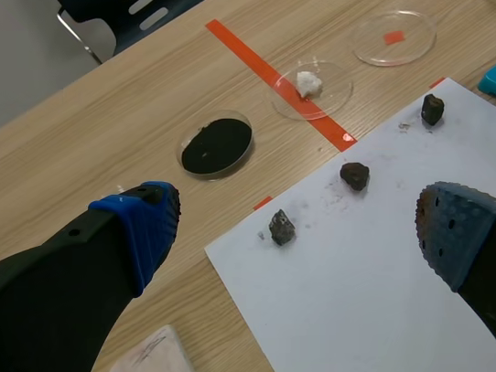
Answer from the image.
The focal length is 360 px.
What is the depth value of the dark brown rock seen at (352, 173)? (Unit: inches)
12.5
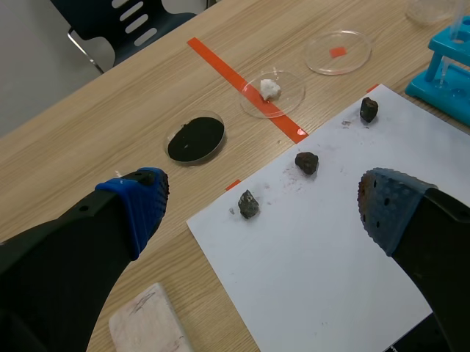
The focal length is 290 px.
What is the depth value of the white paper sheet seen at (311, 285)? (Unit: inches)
10.5
